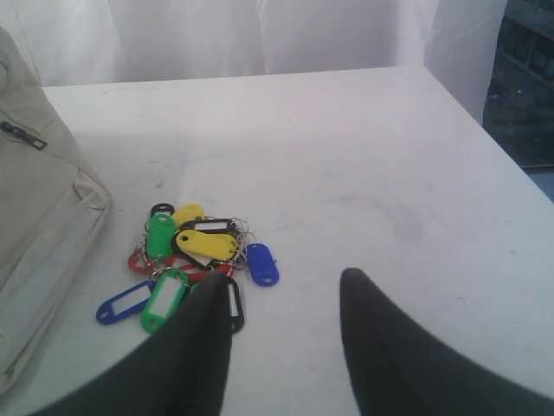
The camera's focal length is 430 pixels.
**Question:** Depth to the key tags at pixel [186, 261], please.
**Answer:** 0.344m.

**Question:** Camera distance of the surface at [478, 139]?
**Answer:** 0.501m.

**Question:** is the surface at [256, 346] closer than 0.6m to the camera
**Answer:** Yep.

**Question:** The surface at [54, 184] and the surface at [51, 54]: which is further from the camera?
**Answer:** The surface at [51, 54].

**Question:** Tell me how far into the scene the surface at [458, 59] sits, measured from the camera.
**Answer:** 0.765m.

**Question:** Estimate how far from the lens the surface at [95, 102] is.
**Answer:** 0.647m.

**Question:** The key tags at pixel [186, 261] is how far from the surface at [458, 59]?
**Answer:** 0.646m.

**Question:** Work out how far the surface at [488, 305] is from the camera's viewpoint.
**Answer:** 0.308m.

